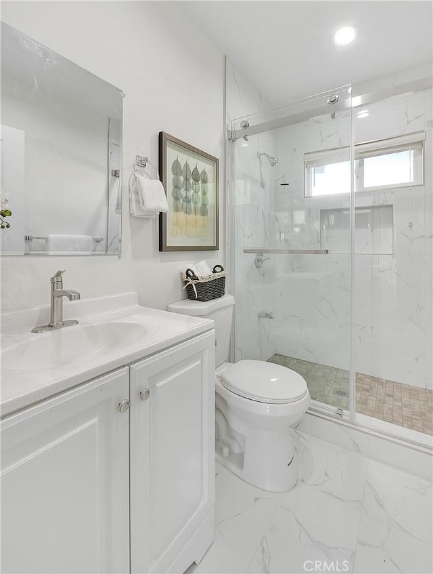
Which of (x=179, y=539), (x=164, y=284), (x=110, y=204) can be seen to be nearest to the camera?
(x=179, y=539)

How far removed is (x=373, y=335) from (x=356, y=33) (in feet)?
6.89

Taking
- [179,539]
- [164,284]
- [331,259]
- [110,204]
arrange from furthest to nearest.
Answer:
[331,259] → [164,284] → [110,204] → [179,539]

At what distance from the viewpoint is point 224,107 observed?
199 cm

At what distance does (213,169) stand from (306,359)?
1496 millimetres

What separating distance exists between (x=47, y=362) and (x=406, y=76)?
116 inches

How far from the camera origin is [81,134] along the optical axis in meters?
1.13

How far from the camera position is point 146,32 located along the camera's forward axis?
139cm

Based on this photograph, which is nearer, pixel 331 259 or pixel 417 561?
pixel 417 561

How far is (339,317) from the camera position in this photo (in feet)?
6.28

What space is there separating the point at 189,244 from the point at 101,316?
0.71 meters

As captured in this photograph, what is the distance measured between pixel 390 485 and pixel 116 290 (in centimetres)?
164

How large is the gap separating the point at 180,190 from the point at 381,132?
69.4 inches

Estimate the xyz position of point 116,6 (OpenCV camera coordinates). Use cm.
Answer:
(-43, -121, 125)

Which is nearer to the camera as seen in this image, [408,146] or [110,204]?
[110,204]

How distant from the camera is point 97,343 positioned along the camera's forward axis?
104 cm

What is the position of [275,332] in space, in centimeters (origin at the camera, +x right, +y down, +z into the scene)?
(46, 35, 223)

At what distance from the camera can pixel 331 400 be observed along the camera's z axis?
1.85m

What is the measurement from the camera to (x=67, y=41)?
3.54ft

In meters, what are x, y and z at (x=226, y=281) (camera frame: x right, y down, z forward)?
(0.07, -0.04, 2.04)

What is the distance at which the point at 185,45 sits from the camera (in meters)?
1.64

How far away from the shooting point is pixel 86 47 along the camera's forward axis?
1.14 metres
